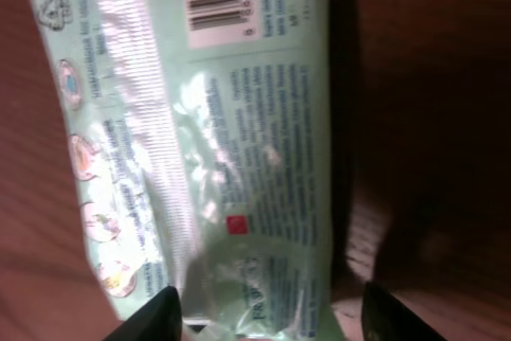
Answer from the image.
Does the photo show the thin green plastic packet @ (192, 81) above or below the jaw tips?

above

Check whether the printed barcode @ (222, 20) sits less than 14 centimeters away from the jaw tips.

yes

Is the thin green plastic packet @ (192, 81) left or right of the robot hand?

left

